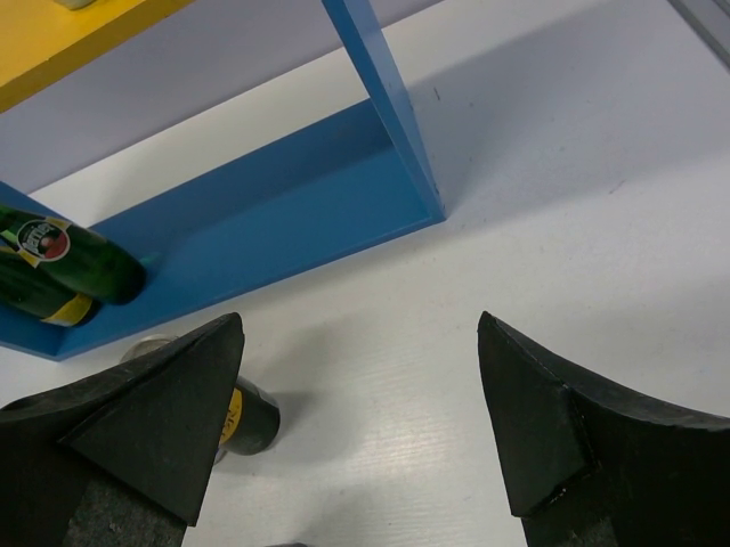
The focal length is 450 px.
**Question:** Say which is nearer to the lens: point column 351, row 229 or point column 598, row 218.
**Answer:** point column 598, row 218

**Question:** does point column 152, row 184 exceed 30 cm in distance from the camera
**Answer:** yes

**Question:** what's the real distance point column 10, row 319 to point column 662, row 326
In centimetres, please. No need to be exact.
**Answer:** roughly 65 cm

**Question:** Point column 351, row 229 from point column 471, row 356, distance in centimetres? No need to be exact.
**Answer:** roughly 18 cm

